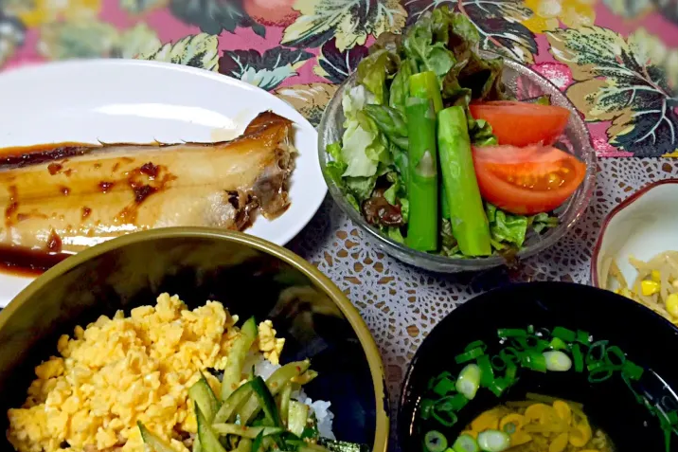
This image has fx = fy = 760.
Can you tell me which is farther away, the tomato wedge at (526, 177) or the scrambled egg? the tomato wedge
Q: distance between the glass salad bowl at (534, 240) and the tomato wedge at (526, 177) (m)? approximately 0.026 m
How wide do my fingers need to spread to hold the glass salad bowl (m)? approximately 0.115 m
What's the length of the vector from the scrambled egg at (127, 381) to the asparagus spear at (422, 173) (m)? approximately 0.140 m
